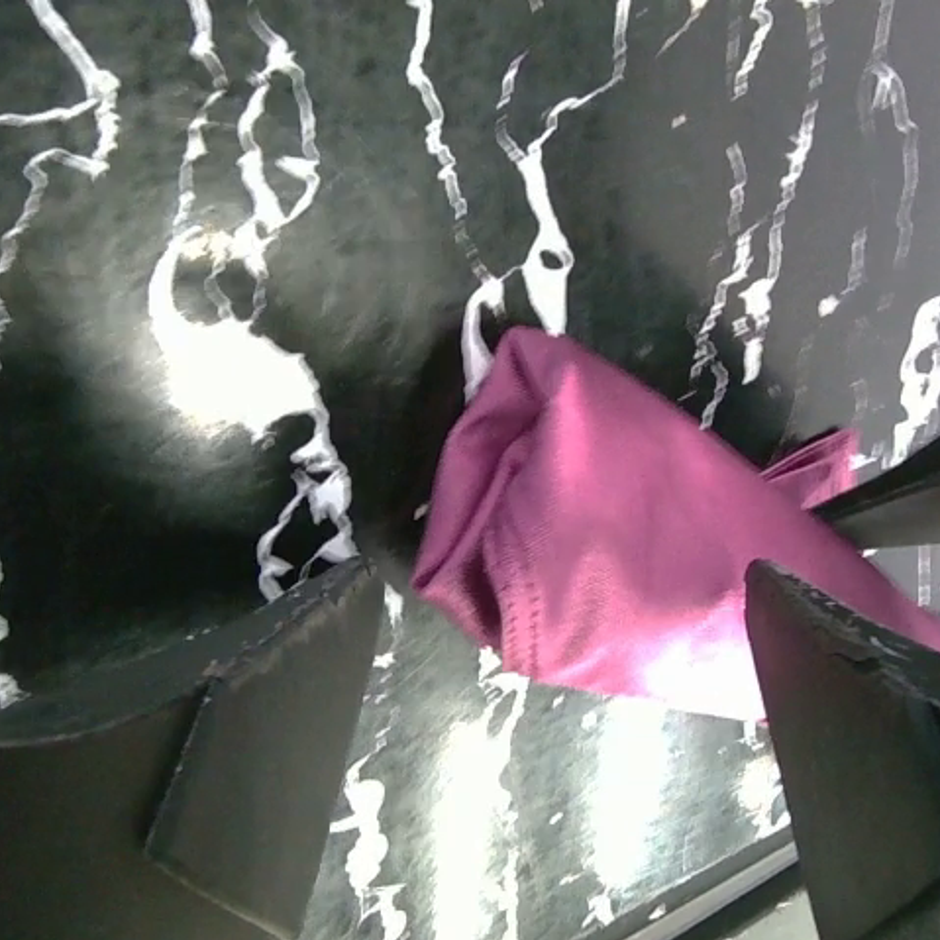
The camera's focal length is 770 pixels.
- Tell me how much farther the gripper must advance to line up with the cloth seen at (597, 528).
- I'd say 0.6 centimeters.
